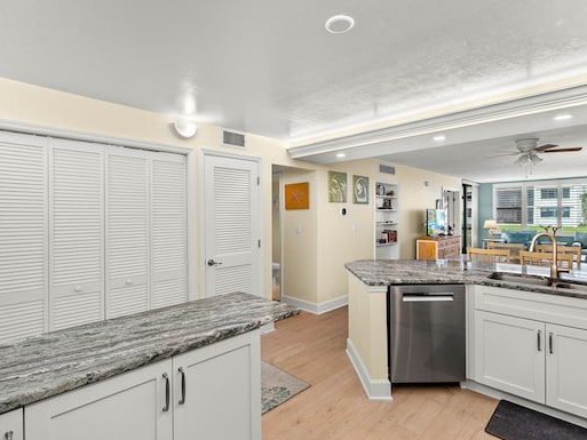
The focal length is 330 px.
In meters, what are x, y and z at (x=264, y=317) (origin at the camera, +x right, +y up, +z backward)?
(-0.13, -0.45, -1.51)

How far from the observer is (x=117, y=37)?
177 centimetres

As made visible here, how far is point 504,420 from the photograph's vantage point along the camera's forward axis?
2308 millimetres

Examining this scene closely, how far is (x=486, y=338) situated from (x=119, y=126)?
3.48 m

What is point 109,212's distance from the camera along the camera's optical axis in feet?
9.10

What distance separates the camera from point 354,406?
246 cm

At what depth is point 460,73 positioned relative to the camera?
239cm

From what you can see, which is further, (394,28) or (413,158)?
(413,158)

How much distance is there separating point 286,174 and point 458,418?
12.0 ft

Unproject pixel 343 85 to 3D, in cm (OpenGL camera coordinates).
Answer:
(38, 105, -254)

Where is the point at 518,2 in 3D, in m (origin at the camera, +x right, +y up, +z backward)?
(1.06, 1.03, -1.58)

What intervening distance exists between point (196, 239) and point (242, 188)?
0.84 meters

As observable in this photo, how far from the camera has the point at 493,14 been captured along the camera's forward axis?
167cm

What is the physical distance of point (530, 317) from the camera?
7.75 ft

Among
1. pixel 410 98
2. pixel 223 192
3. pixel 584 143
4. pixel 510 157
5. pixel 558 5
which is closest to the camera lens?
pixel 558 5

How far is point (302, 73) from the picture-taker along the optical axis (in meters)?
2.30

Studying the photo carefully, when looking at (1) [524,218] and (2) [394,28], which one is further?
(1) [524,218]

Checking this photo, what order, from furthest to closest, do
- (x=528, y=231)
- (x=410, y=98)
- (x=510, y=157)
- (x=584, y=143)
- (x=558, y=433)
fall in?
(x=528, y=231) > (x=510, y=157) > (x=584, y=143) > (x=410, y=98) > (x=558, y=433)

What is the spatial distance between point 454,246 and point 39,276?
7.51 meters

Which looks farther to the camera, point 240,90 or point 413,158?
point 413,158

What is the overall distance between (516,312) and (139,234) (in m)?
3.11

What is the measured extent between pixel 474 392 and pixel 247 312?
2155 millimetres

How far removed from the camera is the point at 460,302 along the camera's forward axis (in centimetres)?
260
